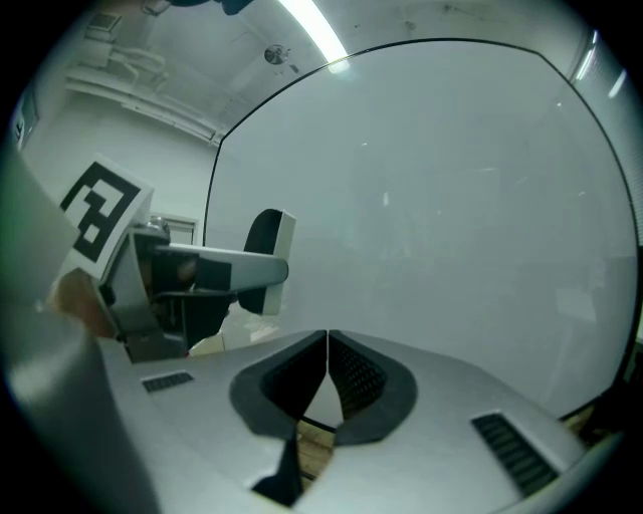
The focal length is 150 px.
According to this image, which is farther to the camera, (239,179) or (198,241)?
(198,241)

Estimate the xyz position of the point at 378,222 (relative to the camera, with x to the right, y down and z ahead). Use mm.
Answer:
(69, -43, 186)

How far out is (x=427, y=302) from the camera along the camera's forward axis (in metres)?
0.154

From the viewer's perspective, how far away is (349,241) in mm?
204

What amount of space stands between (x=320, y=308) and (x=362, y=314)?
6.3 centimetres

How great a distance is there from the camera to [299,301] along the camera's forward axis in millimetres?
239

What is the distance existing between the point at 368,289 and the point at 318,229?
112 millimetres

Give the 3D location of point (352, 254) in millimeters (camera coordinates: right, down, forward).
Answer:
(37, -2, 201)

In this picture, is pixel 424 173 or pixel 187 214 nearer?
pixel 424 173

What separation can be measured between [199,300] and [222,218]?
368 mm

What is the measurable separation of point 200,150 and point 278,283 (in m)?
2.528

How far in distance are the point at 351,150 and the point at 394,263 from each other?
7.16 inches

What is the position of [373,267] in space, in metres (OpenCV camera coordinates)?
(0.062, 0.015, 0.188)

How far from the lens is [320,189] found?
0.228m

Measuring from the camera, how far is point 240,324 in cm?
32.2

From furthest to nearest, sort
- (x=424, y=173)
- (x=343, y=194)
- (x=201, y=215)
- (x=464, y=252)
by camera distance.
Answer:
(x=201, y=215)
(x=343, y=194)
(x=424, y=173)
(x=464, y=252)

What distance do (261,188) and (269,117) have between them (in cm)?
23.1

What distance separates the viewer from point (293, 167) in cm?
25.9

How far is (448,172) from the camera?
0.471 feet

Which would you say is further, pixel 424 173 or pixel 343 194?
pixel 343 194

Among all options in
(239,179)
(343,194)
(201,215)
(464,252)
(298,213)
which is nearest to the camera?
(464,252)

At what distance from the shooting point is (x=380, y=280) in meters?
0.183

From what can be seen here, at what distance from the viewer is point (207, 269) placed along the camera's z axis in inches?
3.36
